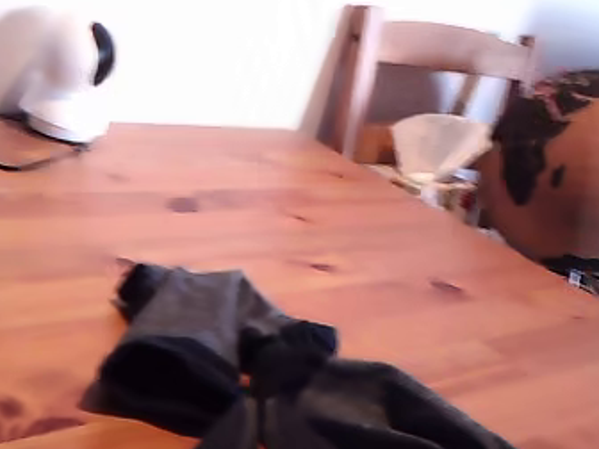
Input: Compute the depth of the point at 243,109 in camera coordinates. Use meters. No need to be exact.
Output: 0.98 m.
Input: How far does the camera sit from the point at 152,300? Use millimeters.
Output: 484 mm.
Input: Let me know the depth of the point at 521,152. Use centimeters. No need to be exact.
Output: 98 cm.
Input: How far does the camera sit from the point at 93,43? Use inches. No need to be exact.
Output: 29 in.
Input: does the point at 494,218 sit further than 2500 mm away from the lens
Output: Nope.
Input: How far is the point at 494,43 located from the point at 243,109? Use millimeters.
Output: 407 mm.
